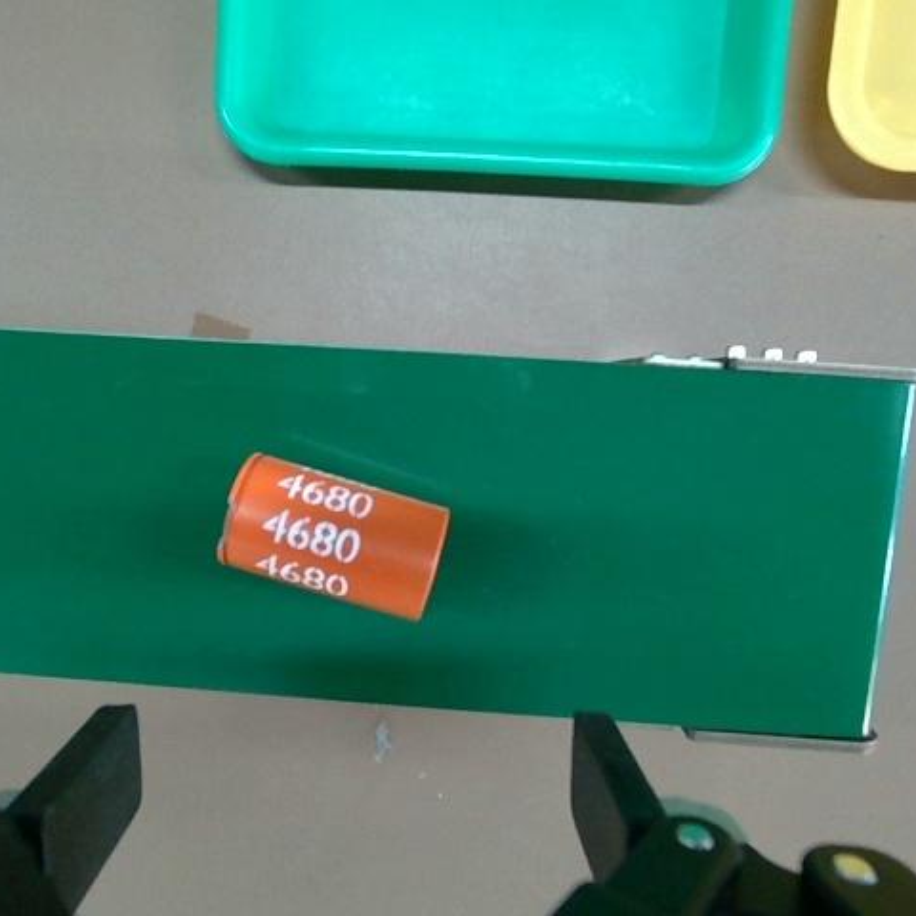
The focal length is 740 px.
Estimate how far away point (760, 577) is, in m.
0.300
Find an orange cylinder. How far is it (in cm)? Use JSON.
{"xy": [312, 529], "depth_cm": 23.4}
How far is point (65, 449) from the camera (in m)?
0.307
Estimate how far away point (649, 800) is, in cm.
11.6
